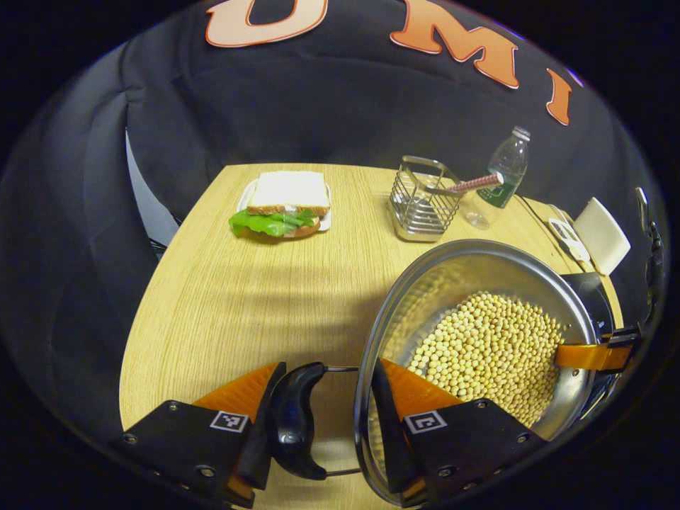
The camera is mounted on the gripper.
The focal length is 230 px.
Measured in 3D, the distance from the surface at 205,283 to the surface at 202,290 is 10 mm.
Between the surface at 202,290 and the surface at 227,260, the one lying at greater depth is the surface at 227,260.
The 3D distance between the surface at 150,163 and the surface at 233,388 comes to 718 mm.
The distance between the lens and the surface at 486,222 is 335 mm.
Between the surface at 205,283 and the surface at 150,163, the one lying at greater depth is the surface at 150,163.
